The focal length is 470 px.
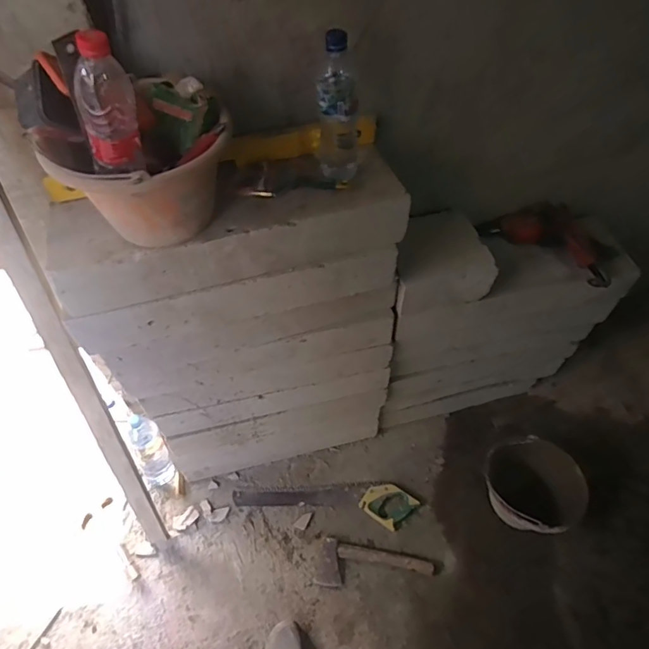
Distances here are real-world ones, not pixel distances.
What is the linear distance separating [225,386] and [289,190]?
49.0cm

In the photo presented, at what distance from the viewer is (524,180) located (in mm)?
1145

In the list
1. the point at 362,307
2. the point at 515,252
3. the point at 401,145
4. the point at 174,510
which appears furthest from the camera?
the point at 174,510

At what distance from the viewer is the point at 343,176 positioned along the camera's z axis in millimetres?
823

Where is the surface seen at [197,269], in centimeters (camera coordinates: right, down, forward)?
(-20.6, -9.0, 75.6)

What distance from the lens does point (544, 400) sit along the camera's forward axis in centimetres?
153.9

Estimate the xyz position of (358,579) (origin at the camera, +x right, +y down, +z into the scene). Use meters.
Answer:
(0.092, 0.679, 1.241)

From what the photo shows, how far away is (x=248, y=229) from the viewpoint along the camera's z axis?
2.465ft

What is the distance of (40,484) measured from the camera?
1.420 metres

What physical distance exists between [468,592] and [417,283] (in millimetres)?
875

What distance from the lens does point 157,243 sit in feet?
2.318

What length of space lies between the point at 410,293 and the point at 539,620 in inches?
36.73

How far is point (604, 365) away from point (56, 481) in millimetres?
1743

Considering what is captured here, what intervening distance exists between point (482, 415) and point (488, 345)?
0.373 meters

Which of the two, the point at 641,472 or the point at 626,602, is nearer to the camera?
the point at 626,602

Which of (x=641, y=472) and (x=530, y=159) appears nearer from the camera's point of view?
(x=530, y=159)

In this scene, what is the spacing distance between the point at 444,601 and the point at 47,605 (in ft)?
3.442

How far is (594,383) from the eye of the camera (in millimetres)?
1498

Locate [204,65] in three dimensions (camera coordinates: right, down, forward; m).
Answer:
(-0.193, -0.417, 0.752)

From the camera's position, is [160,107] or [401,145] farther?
[401,145]

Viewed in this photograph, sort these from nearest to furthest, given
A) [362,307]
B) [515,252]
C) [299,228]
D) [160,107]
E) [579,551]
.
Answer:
[160,107]
[299,228]
[362,307]
[515,252]
[579,551]

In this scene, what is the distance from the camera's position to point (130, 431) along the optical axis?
1204 mm

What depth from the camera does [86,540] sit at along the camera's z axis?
131.8cm
